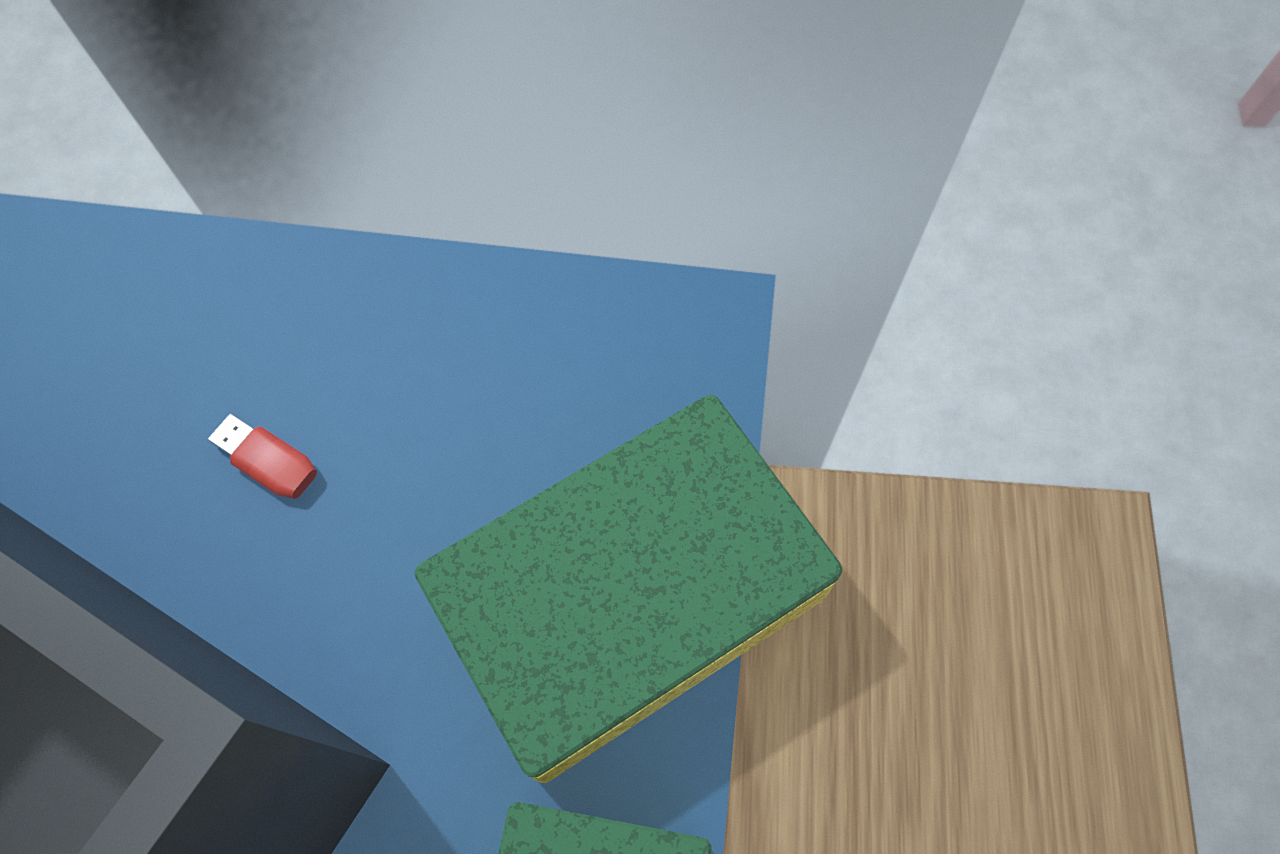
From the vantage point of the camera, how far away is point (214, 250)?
15.32 inches

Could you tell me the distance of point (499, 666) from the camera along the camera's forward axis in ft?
0.949

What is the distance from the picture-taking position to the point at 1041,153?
1.522 metres

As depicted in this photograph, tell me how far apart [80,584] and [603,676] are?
143 millimetres

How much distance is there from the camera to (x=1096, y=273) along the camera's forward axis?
1.434 meters

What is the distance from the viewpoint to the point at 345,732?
0.314 m

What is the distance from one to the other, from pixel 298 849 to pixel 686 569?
135 millimetres

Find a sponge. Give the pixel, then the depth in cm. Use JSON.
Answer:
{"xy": [626, 585], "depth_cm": 29.8}

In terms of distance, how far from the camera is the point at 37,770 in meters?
0.308

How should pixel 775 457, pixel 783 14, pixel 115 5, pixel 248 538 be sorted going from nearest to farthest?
pixel 248 538 < pixel 783 14 < pixel 115 5 < pixel 775 457

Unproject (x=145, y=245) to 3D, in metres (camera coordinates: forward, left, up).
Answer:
(0.390, 0.199, 0.073)

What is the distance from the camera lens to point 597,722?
0.926 feet

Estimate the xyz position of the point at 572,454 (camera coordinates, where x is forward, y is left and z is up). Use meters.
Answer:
(0.352, 0.024, -0.010)

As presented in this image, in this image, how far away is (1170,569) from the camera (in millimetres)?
1255

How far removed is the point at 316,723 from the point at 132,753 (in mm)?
71

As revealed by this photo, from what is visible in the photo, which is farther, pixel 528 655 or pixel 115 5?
pixel 115 5

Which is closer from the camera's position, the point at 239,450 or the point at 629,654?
the point at 629,654

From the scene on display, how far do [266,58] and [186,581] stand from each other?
440 millimetres
